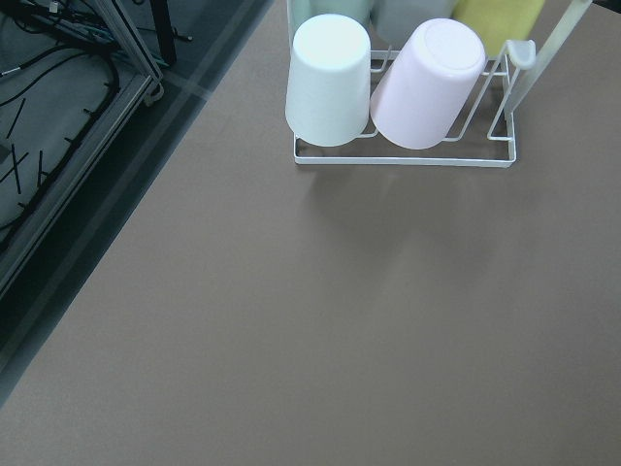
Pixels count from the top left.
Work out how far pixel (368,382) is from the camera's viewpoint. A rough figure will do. ~42 centimetres
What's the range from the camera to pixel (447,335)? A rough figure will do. ~43 centimetres
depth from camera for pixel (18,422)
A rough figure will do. ~42 centimetres
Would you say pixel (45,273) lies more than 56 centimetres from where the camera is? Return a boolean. true
